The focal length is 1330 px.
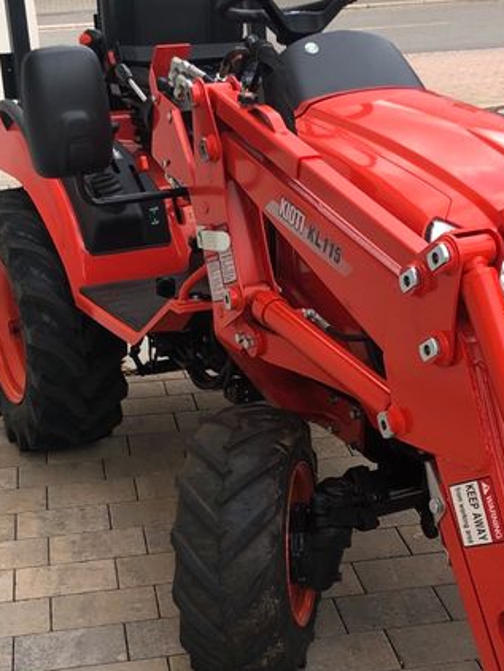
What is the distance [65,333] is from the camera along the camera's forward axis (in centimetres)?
451

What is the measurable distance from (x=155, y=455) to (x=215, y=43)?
153cm

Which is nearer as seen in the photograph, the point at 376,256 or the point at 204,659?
the point at 376,256

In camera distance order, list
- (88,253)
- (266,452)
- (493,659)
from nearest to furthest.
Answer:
1. (493,659)
2. (266,452)
3. (88,253)

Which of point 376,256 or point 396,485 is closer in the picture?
point 376,256

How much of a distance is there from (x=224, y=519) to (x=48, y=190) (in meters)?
1.81

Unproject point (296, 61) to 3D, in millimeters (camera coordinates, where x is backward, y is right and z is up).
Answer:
(-3590, 119, 716)

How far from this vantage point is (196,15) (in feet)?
16.5

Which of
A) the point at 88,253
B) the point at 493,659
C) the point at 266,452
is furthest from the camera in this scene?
the point at 88,253

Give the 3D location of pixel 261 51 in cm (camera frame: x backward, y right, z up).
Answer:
(-354, 3, 73)

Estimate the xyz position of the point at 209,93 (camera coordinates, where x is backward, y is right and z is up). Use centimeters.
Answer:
(-339, -10, 60)

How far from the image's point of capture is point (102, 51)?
491cm

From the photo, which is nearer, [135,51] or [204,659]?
[204,659]

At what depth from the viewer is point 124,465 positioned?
190 inches

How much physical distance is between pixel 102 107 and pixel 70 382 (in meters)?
1.30

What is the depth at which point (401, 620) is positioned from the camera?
3666 mm

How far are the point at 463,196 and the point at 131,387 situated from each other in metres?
3.03

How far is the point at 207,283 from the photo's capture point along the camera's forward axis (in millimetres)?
3678

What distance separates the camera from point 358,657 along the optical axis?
3.49 metres

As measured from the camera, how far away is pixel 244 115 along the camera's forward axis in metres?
3.26

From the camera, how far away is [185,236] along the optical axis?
3.86 meters

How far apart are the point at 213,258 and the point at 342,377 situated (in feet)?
2.25

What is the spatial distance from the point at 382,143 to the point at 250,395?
3.61ft
